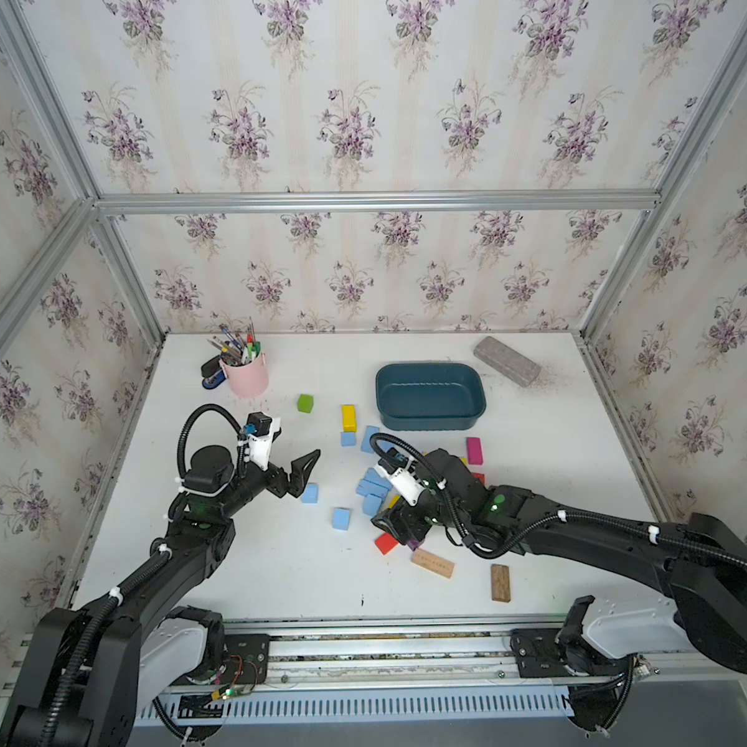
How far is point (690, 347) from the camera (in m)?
0.92
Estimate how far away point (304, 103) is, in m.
0.85
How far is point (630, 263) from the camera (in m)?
1.08
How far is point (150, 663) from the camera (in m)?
0.51
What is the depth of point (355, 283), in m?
1.16
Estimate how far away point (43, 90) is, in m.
0.78
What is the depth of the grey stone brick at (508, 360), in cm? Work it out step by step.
Edge pixels: (479, 343), (537, 378)
Actual span ≈ 16.5 cm
Apparent span = sqrt((537 - 479)^2 + (378 - 343)^2) = 68 px
Focal length ≈ 450 px
Depth = focal length * actual span / apparent span = 450 * 16.5 / 68 = 109.2 cm
